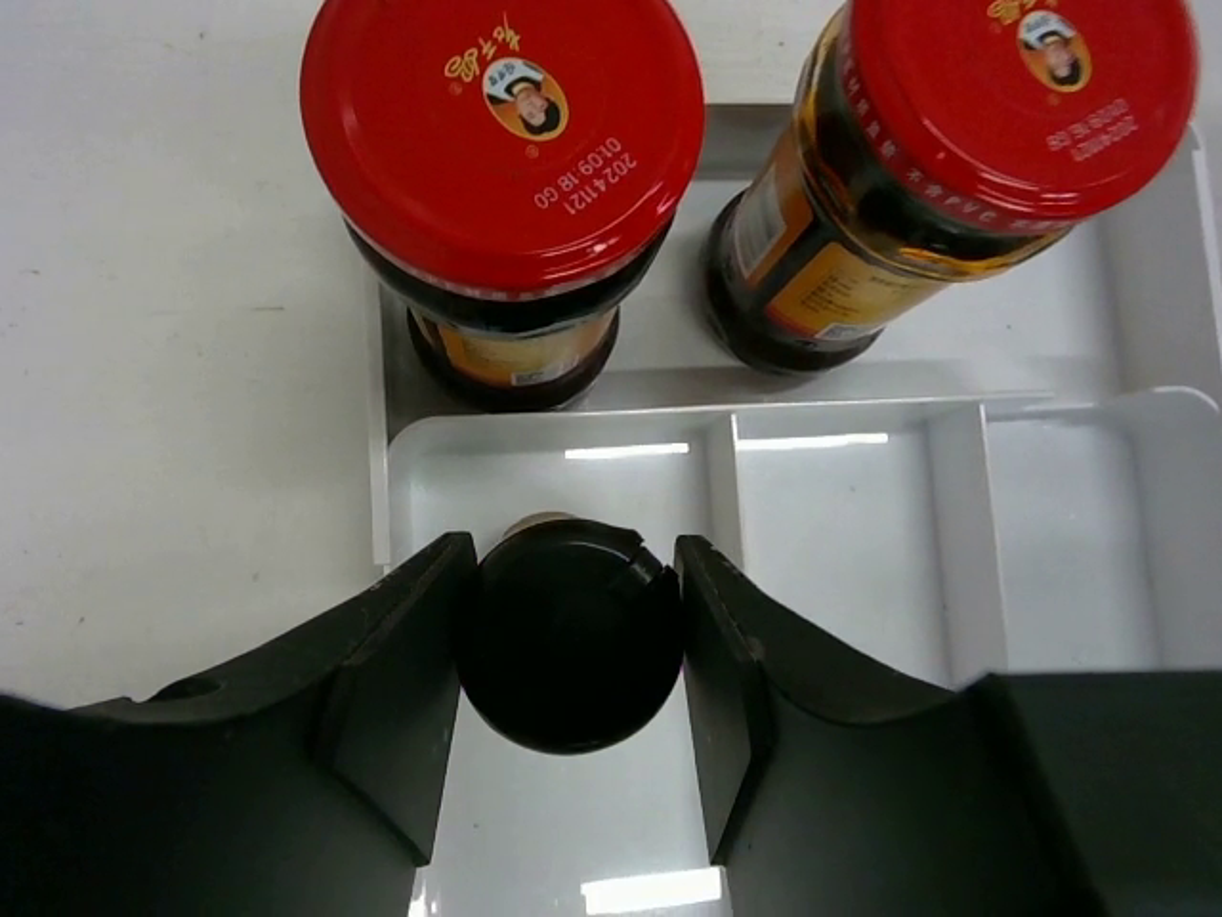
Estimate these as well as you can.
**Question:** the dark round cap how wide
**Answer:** 1.5 inches

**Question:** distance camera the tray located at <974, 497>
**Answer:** 9.4 inches

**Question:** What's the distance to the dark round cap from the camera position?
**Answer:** 5.0 inches

